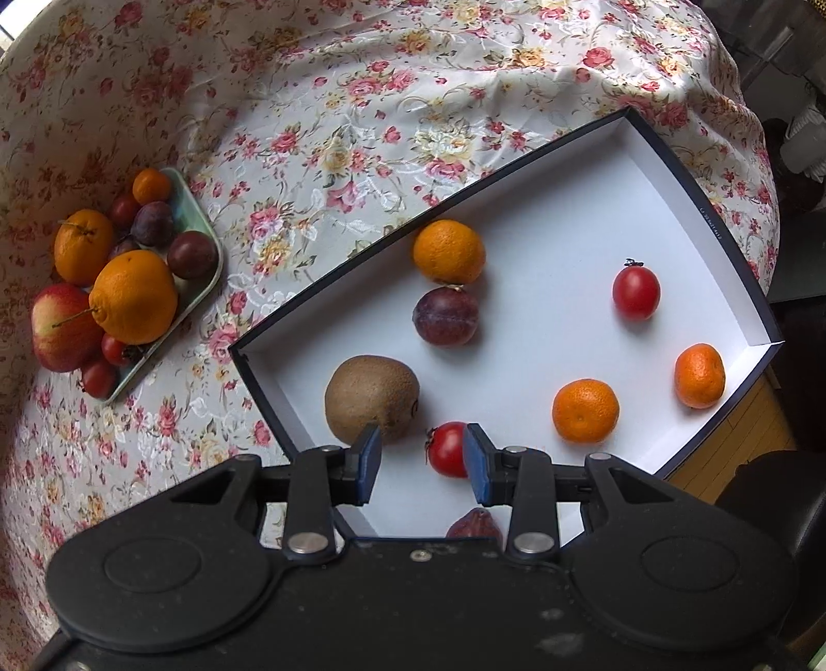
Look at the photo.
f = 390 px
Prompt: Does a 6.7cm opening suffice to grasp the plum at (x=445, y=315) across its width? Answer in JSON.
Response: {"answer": true}

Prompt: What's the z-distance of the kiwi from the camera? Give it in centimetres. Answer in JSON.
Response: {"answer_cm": 20}

